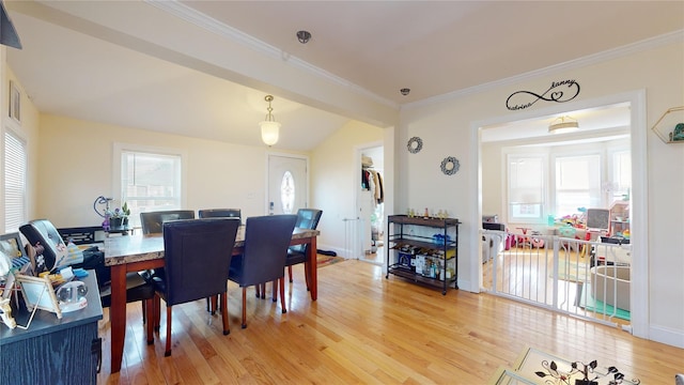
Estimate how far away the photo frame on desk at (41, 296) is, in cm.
99.0
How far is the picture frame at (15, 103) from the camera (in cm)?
233.7
